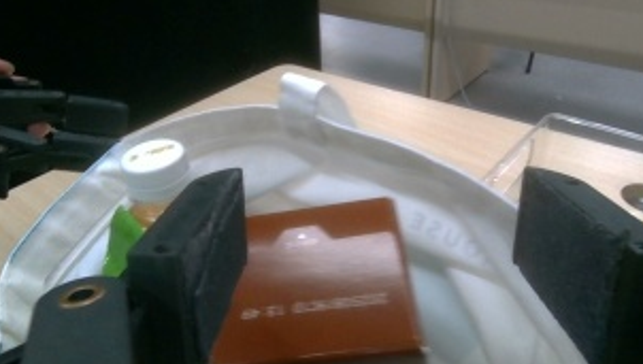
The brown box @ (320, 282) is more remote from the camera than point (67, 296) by 5 centimetres.
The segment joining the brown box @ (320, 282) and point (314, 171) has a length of 19 centimetres.
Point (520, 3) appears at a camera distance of 146 centimetres.
